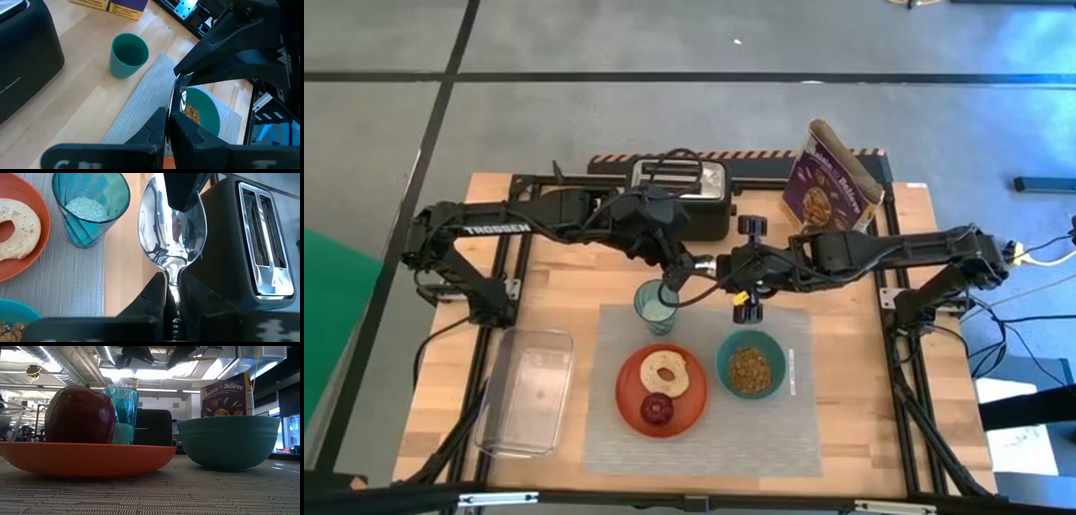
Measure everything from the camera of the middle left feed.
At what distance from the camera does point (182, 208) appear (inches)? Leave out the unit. 3.9
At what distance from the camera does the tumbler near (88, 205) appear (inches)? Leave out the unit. 10.7
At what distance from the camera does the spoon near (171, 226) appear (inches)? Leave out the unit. 4.2
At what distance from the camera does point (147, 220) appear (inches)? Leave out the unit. 4.4
